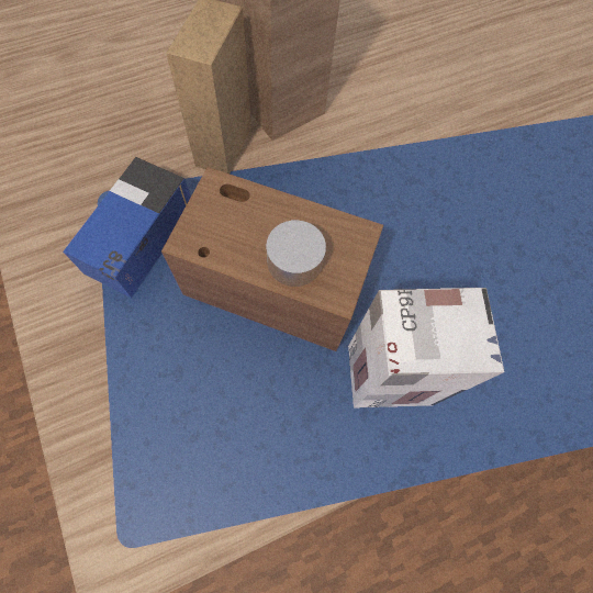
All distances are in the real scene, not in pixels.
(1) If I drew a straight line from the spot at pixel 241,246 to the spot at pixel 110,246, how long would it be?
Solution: 0.10 metres.
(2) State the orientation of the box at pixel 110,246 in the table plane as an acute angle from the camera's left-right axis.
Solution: 64 degrees.
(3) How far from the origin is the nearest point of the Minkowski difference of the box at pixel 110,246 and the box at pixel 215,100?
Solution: 0.04 metres.
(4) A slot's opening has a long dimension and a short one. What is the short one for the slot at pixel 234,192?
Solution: 0.01 metres.
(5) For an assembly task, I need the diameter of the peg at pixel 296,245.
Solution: 0.04 metres.
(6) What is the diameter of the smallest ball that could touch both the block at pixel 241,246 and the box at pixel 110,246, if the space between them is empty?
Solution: 0.03 metres.
